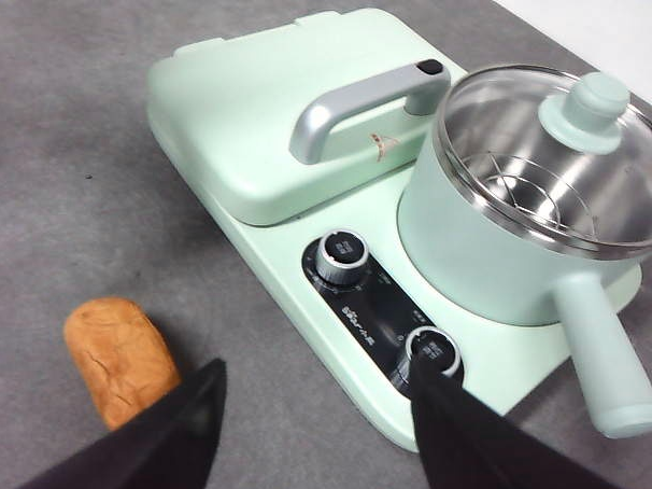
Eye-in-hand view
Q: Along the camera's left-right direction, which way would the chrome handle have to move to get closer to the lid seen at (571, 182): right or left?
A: right
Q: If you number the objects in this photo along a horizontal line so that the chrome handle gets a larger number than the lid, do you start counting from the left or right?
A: right
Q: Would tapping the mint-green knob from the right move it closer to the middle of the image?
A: yes
